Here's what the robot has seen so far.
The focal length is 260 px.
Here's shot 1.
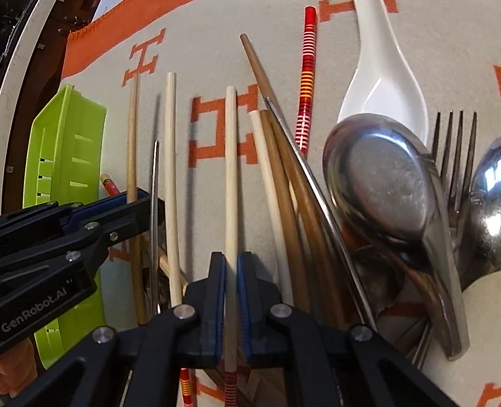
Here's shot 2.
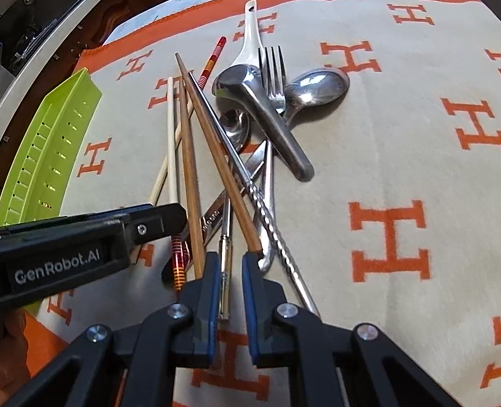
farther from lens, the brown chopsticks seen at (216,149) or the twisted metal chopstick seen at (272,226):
the brown chopsticks
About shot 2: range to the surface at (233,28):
252 millimeters
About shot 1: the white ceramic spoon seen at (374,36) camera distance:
100 millimeters
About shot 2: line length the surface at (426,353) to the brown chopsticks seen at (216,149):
179 millimeters
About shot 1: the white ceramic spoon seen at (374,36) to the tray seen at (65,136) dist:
223 millimeters
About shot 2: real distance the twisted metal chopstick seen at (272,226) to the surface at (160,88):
199 millimeters
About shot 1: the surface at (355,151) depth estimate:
89 millimeters
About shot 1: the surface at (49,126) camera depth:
236 millimeters
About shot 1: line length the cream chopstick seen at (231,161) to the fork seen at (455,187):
110 millimeters
